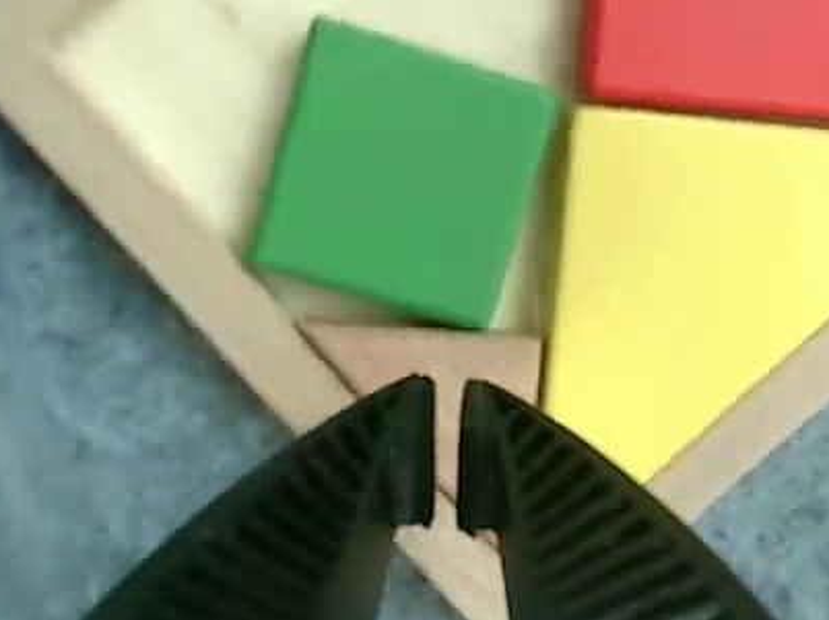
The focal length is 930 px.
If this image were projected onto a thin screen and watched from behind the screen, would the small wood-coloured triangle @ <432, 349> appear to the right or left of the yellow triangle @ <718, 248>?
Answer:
right
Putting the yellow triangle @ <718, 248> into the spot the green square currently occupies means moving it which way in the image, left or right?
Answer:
left
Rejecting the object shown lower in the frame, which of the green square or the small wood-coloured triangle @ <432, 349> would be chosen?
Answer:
the green square
